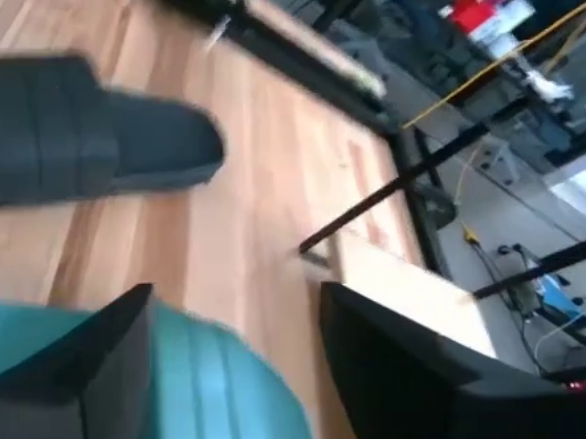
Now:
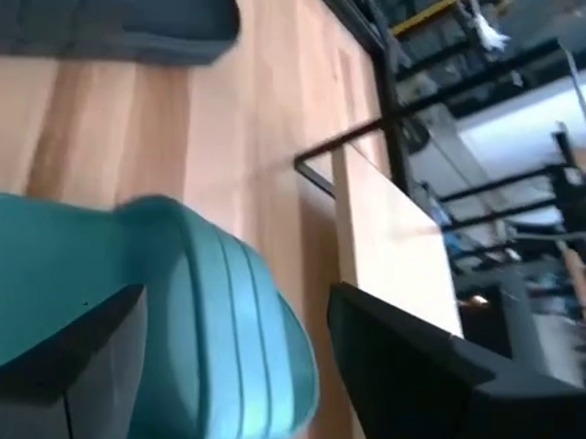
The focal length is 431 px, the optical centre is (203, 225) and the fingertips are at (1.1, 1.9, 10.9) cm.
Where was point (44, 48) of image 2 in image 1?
[62, 197]
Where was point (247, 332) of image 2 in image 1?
[213, 401]
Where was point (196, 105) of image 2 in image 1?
[197, 216]
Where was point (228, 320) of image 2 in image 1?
[189, 390]
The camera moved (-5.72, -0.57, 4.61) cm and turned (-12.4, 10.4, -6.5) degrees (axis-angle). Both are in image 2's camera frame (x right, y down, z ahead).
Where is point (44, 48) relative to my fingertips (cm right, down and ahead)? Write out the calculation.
Same point in image 1: (62, 197)
Lens distortion: small
Without the rotation = (62, 197) rotated by (12.4, -10.4, 6.5) degrees = (-30, 71)
Parallax in x = -30 - 44 = -74 px
Pixels from centre = -30 - 203 = -233 px
Depth = (focal length * move right - pixels from centre * move ahead) / parallax = (431 * (-5.72) - (-233) * 4.61) / (-74) = (-2465.32 - (-1074.13)) / (-74) = -1391.19 / (-74) = 18.8 cm
Right of the camera = (x - centre x) * depth / focal length = (44 - 203) * 18.8 / 431 = -6.9 cm
Down from the camera = (y - centre y) * depth / focal length = (48 - 225) * 18.8 / 431 = -7.7 cm
From the fingertips = (right, down, depth) - fingertips = (-6.9, -7.7, 18.8) - (1.1, 1.9, 10.9) = (-8.0, -9.6, 7.9) cm
Would closing now pinch that exact spot? no
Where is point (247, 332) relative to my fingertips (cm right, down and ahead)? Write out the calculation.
Same point in image 1: (213, 401)
Lens distortion: small
Without the rotation = (213, 401) rotated by (12.4, -10.4, 6.5) degrees = (122, 297)
Parallax in x = 122 - 247 = -125 px
Pixels from centre = 122 - 203 = -81 px
Depth = (focal length * move right - pixels from centre * move ahead) / parallax = (431 * (-5.72) - (-81) * 4.61) / (-125) = (-2465.32 - (-373.41)) / (-125) = -2091.91 / (-125) = 16.7 cm
Right of the camera = (x - centre x) * depth / focal length = (247 - 203) * 16.7 / 431 = 1.7 cm
Down from the camera = (y - centre y) * depth / focal length = (332 - 225) * 16.7 / 431 = 4.1 cm
From the fingertips = (right, down, depth) - fingertips = (1.7, 4.1, 16.7) - (1.1, 1.9, 10.9) = (0.6, 2.2, 5.8) cm
Would closing now pinch that exact spot? no
